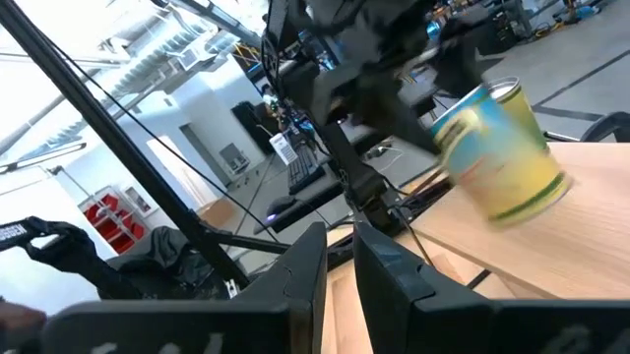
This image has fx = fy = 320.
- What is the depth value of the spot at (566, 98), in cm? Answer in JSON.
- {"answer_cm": 243.4}
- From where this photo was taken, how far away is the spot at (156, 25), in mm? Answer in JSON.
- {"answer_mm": 4061}
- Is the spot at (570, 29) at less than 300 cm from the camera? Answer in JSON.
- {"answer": false}
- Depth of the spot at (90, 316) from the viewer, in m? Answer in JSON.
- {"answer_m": 0.034}
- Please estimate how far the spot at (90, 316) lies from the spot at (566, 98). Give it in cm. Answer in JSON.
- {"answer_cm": 318.3}
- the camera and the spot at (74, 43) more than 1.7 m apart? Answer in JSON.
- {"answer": true}
